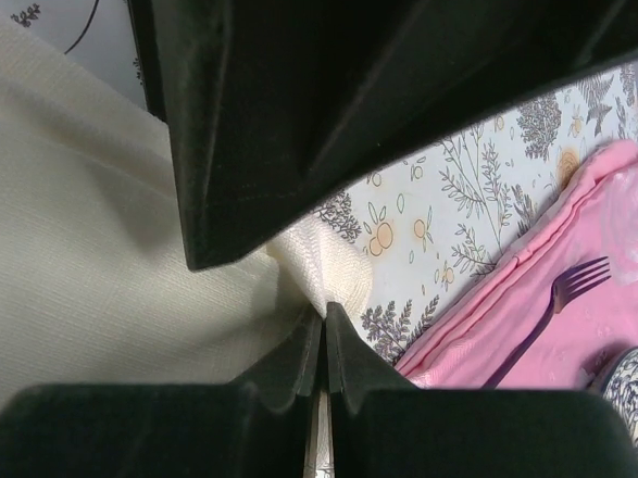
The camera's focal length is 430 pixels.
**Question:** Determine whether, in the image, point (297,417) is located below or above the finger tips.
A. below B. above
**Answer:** A.

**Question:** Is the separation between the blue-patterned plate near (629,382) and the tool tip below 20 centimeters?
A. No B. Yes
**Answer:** A.

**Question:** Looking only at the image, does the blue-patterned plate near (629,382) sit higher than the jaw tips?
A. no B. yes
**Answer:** A.

